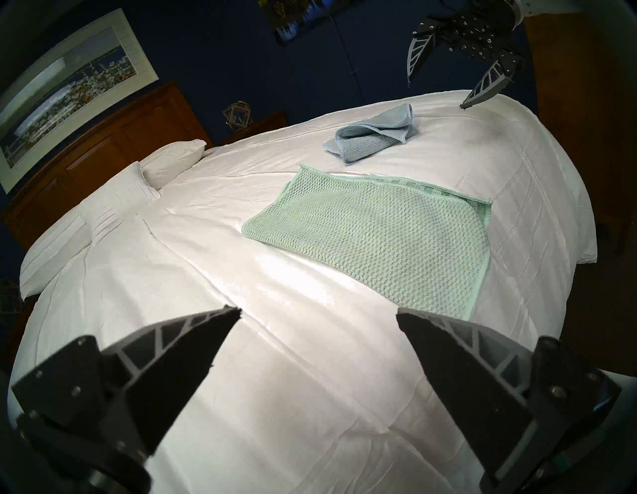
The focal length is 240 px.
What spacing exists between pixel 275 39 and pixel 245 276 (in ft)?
6.055

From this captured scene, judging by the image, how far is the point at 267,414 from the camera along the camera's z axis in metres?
0.151

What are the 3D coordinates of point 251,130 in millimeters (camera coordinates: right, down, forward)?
(-484, -855, 1734)

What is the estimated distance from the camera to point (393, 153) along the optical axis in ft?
1.128

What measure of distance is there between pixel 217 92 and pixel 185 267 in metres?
2.062

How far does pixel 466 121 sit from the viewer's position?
353 millimetres

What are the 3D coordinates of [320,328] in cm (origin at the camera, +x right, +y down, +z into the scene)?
(0.3, 6.5, 18.9)

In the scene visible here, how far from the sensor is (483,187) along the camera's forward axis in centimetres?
26.3

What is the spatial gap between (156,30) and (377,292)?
2448 mm

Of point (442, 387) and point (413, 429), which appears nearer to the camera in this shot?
point (442, 387)

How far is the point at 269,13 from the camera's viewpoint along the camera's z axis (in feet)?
4.279

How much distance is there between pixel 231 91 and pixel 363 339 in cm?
227.9

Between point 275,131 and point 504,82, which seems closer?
point 504,82

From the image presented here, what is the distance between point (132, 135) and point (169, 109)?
0.342 meters

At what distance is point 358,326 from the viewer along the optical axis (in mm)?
187

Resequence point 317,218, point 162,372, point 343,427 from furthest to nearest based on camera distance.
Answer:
point 317,218 > point 343,427 > point 162,372

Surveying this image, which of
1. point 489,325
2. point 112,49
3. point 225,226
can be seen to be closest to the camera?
point 489,325

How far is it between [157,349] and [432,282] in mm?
192

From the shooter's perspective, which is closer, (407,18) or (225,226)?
(225,226)

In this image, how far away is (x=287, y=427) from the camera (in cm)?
14.5

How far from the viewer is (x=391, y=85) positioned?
123.9 centimetres

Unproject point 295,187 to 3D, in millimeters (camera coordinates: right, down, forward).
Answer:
(-31, -86, 359)

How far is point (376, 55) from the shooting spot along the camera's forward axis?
117.4cm
